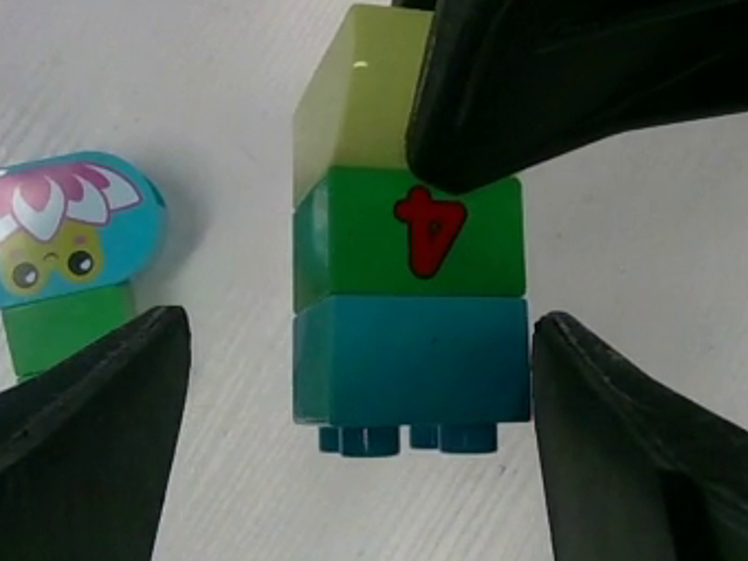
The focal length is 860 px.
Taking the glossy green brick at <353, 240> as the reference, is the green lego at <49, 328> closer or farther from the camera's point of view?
farther

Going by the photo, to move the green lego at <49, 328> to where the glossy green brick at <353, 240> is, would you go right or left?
right

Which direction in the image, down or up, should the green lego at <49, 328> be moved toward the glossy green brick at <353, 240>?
up

